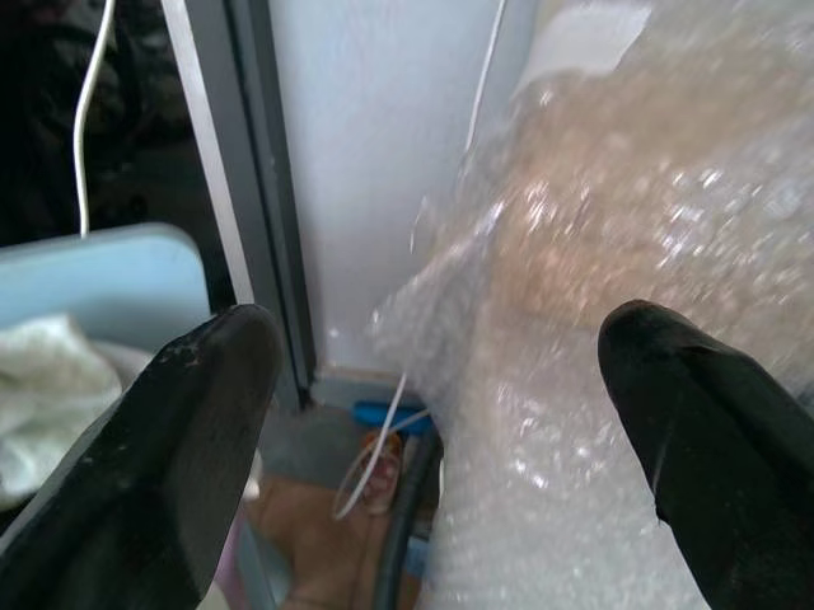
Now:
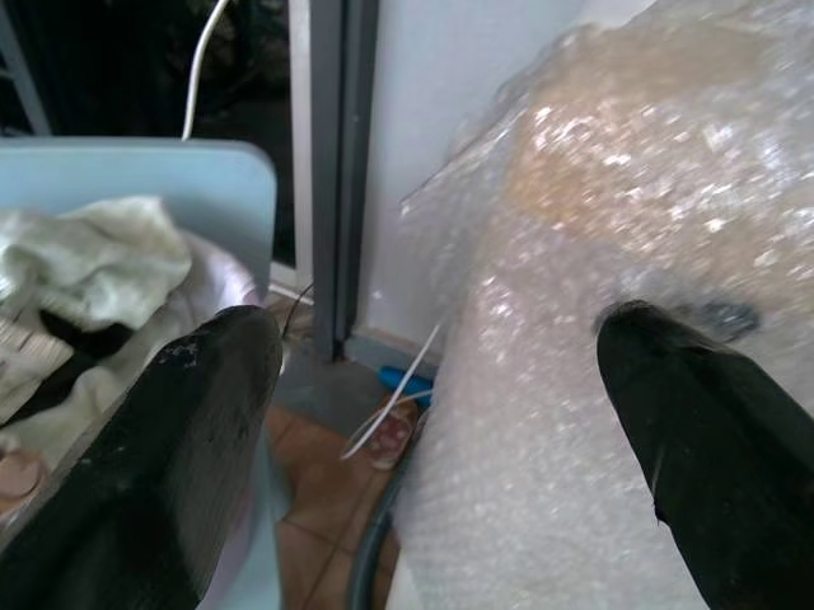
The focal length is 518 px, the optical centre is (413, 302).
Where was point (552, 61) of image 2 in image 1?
[533, 124]
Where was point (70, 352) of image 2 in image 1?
out of view
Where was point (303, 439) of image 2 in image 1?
[288, 501]
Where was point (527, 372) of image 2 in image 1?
[566, 490]
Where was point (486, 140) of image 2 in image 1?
[472, 231]
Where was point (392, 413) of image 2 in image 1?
[380, 454]
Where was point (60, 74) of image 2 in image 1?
out of view
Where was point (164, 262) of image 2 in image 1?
[87, 397]
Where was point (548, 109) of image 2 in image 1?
[545, 191]
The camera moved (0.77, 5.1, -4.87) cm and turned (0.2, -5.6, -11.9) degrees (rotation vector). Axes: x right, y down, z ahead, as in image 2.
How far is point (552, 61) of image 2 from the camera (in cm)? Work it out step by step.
In image 1: (533, 124)
Lens distortion: small
With the camera's turn undone = (533, 124) rotated by (-0.2, 5.6, 11.9) degrees = (623, 155)
Disparity in y = 155 − 61 = 94 px
Pixels from centre = 155 − 302 = -147 px
Depth = (focal length × move down − pixels from centre × move ahead) ÷ disparity = (518 × 5.1 − (-147) × (-4.87)) ÷ 94 = (2641.8 − 715.89) ÷ 94 = 1925.91 ÷ 94 = 20.5 cm
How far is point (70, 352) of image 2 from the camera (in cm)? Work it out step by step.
In image 1: out of view, so can't triangulate
Depth by eye ≈ 33.5 cm
